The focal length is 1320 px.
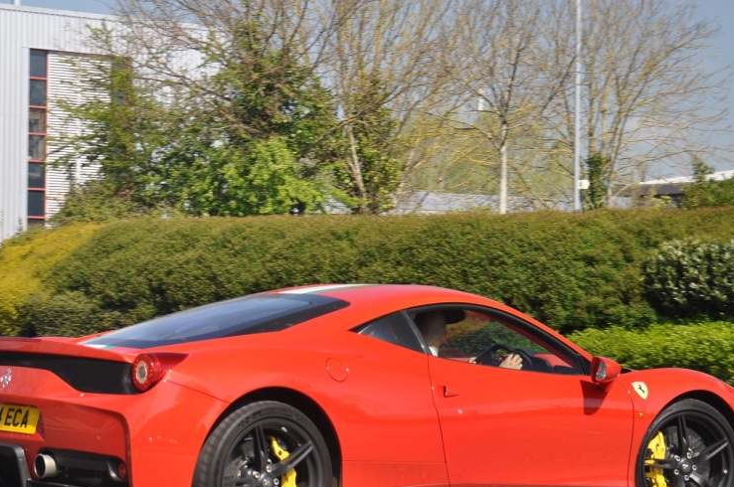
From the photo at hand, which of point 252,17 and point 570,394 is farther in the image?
point 252,17

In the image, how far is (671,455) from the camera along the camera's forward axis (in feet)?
25.0

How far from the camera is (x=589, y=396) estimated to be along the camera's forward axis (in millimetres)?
7269

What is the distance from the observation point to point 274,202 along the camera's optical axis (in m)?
28.7

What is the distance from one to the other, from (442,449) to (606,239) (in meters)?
13.9

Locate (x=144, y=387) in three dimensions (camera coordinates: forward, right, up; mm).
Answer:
(5779, -973, -629)

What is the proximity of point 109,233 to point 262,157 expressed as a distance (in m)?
4.07

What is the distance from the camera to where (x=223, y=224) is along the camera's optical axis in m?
24.7

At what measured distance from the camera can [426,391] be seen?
6622 mm

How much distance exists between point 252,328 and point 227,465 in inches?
31.8

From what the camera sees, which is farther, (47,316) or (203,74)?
(203,74)

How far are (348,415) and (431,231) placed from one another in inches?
608

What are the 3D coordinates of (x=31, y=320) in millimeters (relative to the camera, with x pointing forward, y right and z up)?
(26238, -6691, -1536)

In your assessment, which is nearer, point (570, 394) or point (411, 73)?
point (570, 394)

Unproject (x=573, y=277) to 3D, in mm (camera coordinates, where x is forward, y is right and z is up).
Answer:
(19985, 3098, -515)

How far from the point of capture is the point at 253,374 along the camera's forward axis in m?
6.03

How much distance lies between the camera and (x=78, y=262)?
26.1m

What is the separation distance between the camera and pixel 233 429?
19.3 ft

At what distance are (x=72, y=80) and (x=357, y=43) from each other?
2335 centimetres

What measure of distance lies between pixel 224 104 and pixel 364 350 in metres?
23.9

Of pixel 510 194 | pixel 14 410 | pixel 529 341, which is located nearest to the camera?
pixel 14 410

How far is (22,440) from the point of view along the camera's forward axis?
606cm

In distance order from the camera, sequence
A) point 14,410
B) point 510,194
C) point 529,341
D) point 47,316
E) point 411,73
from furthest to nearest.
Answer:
point 510,194 > point 411,73 > point 47,316 > point 529,341 > point 14,410
